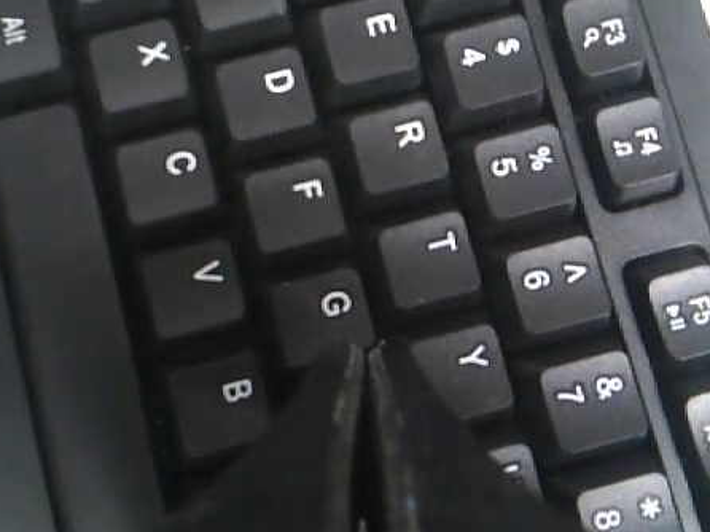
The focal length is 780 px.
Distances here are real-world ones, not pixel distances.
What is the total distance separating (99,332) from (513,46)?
3.22 inches

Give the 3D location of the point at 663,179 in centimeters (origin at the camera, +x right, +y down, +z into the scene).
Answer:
(5.0, -1.4, 12.7)

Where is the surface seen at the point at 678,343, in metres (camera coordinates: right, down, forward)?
(0.051, 0.012, 0.125)

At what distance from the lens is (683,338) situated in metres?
0.125

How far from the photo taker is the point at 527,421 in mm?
127

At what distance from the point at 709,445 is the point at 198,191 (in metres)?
0.090

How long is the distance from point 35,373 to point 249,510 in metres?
0.070

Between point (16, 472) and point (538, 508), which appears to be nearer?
point (538, 508)

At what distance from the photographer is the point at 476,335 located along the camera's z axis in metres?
0.126

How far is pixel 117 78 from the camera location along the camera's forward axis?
0.128 m

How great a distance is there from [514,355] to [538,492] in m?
0.021

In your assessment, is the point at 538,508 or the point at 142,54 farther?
the point at 142,54

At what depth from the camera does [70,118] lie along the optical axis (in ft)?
0.420

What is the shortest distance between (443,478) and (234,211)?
6.5 centimetres

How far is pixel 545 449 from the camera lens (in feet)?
0.413

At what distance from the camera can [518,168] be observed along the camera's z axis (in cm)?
12.8

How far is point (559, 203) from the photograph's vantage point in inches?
5.00

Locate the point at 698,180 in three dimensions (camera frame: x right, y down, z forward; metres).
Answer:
(0.057, -0.014, 0.131)

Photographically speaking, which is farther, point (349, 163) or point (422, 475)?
point (349, 163)

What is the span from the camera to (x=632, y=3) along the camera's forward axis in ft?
0.434

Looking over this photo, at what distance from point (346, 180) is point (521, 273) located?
0.032 m
